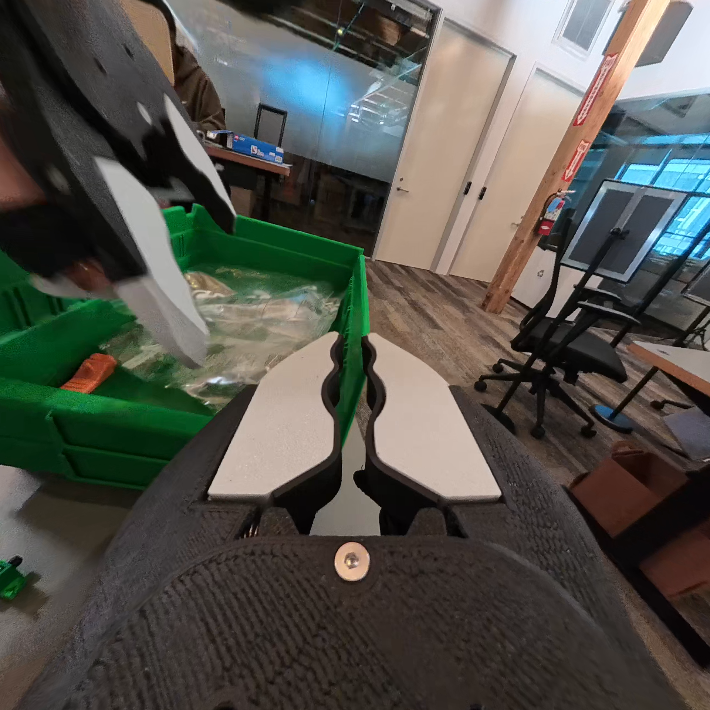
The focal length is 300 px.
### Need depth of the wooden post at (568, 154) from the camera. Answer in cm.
about 258 cm

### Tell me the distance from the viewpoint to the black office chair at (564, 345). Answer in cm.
about 143 cm

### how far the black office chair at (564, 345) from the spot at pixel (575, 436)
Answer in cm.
about 61 cm

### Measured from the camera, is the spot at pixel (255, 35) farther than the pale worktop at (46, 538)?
yes

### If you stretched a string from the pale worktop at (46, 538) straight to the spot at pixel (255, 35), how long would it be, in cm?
about 407 cm

